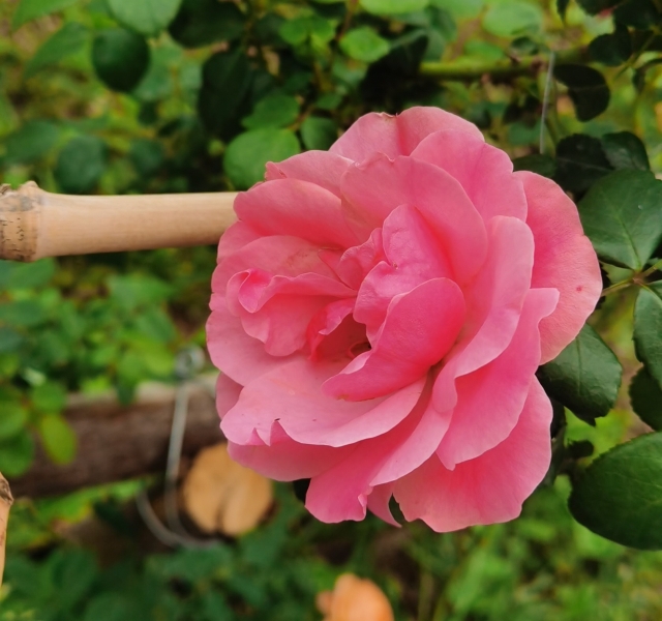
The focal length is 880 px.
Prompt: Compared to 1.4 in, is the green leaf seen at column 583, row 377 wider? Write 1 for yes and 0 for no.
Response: 0

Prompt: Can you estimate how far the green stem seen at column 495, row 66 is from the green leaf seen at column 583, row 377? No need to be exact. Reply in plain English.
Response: Close to 5 in.

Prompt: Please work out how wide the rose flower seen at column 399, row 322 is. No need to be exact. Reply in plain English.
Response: roughly 4 in

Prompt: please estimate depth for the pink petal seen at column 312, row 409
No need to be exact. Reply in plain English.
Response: Roughly 8 in from the viewpoint.

